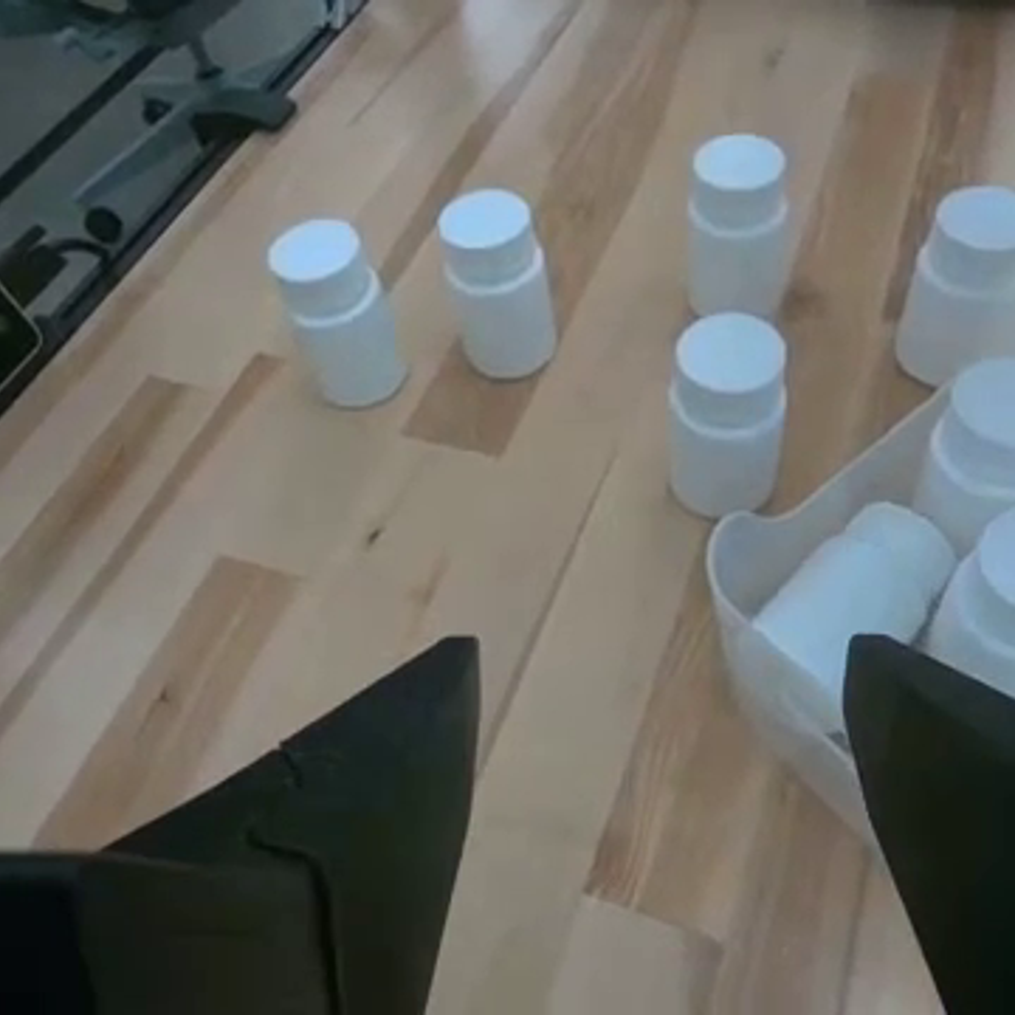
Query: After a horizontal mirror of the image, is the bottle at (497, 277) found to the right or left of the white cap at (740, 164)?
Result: Right.
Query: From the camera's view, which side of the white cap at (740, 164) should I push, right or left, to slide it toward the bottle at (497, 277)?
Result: Right.
